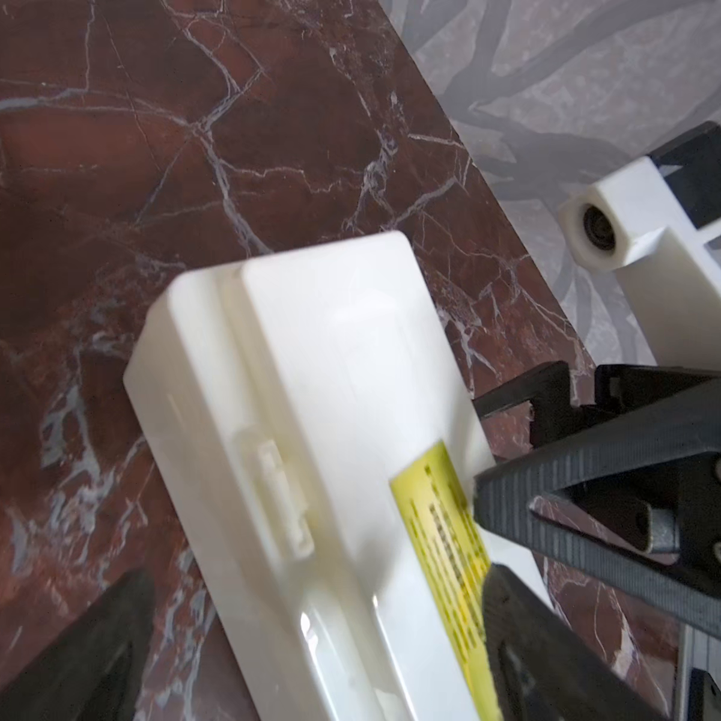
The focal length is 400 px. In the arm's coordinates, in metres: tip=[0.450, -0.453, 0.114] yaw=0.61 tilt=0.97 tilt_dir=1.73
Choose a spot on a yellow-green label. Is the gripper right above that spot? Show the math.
Yellow-green label: pixel (428, 489)
Where the gripper would land: (272, 576)
Gap right in the picture ≈ 0.045 m
Gap up in the picture ≈ 0.022 m
Picture right, in the arm's axes = (cos(yaw), sin(yaw)) = (cos(0.61), sin(0.61)) = (0.820, 0.573)
Picture up, in the arm's axes = (-sin(yaw), cos(yaw)) = (-0.573, 0.820)
Move = gap right · picture right + gap up · picture up = 0.045 · (0.820, 0.573) + 0.022 · (-0.573, 0.820) = (0.024, 0.044) m
Target = tip + move = (0.450, -0.453) + (0.024, 0.044) = (0.474, -0.409) m
Distance to move = √(0.024² + 0.044²) = 0.050 m
Lined up (within 0.02 m)? 0.050 ≥ 0.02, so no
